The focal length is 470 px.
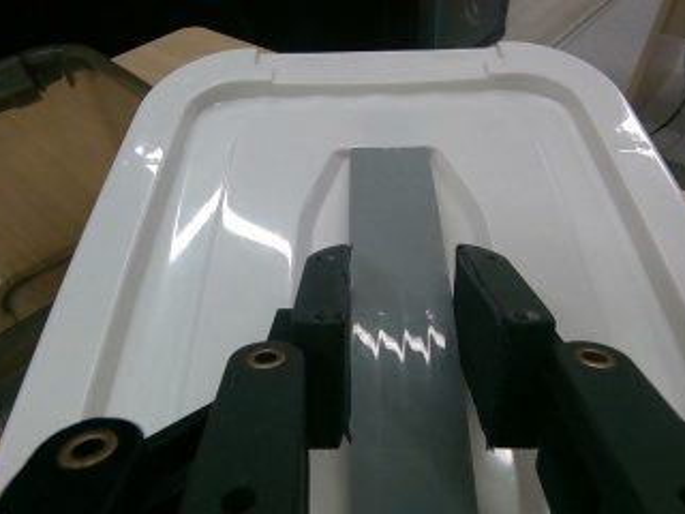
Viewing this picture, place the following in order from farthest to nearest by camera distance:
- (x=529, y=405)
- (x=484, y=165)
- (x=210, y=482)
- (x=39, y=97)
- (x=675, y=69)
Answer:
(x=675, y=69) → (x=39, y=97) → (x=484, y=165) → (x=529, y=405) → (x=210, y=482)

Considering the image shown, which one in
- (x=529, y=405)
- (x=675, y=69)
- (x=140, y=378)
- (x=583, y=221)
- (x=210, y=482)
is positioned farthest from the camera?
(x=675, y=69)

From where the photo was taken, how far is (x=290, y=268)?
0.118 meters

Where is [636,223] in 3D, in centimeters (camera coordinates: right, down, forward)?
(8.2, -0.9, 12.5)

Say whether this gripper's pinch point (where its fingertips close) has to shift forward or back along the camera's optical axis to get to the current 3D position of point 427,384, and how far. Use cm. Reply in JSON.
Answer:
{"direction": "back", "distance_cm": 2.3}

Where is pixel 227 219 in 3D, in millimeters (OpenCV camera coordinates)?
(-33, -11, 136)

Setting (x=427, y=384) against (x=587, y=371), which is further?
(x=427, y=384)

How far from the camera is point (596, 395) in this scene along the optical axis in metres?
0.061

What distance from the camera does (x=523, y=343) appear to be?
0.235 ft

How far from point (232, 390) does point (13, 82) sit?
13.27 inches

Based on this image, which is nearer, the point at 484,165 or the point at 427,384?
the point at 427,384

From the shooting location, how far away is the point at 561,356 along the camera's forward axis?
6.9 centimetres

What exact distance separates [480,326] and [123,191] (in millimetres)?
107

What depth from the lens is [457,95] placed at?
0.575ft

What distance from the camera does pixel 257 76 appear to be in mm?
178

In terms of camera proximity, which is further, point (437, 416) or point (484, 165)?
point (484, 165)

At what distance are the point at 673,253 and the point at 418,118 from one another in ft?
0.307

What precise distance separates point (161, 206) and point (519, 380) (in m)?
0.107

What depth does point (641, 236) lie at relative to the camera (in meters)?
0.122

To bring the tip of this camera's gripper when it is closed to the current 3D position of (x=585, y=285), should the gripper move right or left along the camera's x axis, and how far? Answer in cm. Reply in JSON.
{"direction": "right", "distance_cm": 4.7}

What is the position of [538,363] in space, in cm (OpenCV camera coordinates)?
(3.1, 1.7, 7.2)

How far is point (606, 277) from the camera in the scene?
0.385ft

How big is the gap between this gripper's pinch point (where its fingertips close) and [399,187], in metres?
0.035

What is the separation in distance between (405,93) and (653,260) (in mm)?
104

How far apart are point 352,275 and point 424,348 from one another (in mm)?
24

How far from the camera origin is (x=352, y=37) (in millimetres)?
1432

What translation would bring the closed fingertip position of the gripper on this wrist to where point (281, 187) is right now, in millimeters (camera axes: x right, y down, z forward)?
(-33, -28, 35)
